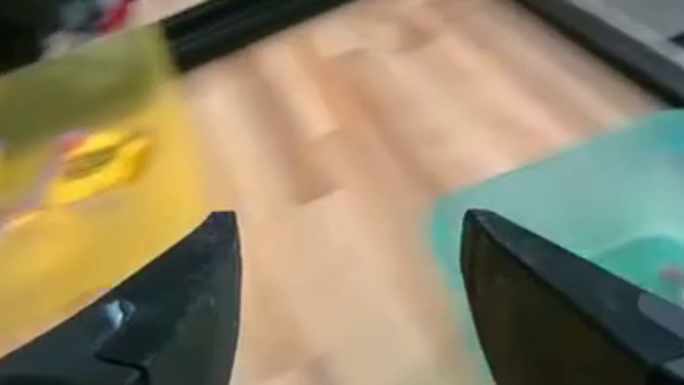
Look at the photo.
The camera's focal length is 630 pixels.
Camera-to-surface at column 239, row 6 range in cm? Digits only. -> 55
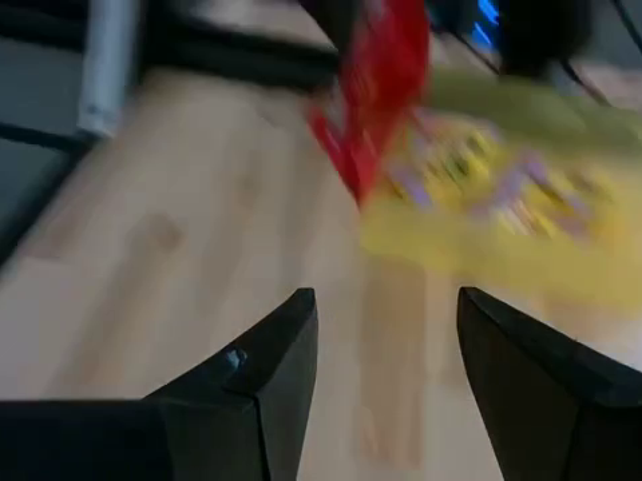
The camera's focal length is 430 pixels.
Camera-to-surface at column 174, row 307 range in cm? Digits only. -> 29
